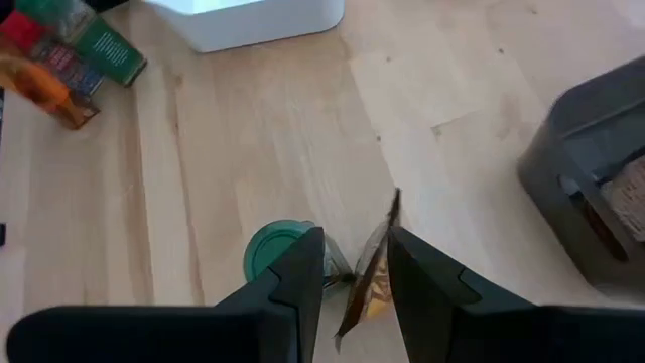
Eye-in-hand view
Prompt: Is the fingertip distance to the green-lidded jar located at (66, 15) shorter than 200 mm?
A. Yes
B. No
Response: B. No

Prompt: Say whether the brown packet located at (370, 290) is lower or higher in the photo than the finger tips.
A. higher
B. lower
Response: B. lower

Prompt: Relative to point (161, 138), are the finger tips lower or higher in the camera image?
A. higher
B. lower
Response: B. lower

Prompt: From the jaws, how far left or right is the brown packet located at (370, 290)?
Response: right by 14 mm

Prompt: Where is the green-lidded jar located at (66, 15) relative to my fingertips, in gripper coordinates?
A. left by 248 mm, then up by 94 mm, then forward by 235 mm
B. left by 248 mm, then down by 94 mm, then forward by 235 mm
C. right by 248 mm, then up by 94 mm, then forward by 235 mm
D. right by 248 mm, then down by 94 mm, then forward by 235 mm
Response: A. left by 248 mm, then up by 94 mm, then forward by 235 mm

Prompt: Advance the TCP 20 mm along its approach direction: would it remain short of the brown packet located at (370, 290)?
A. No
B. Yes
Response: B. Yes

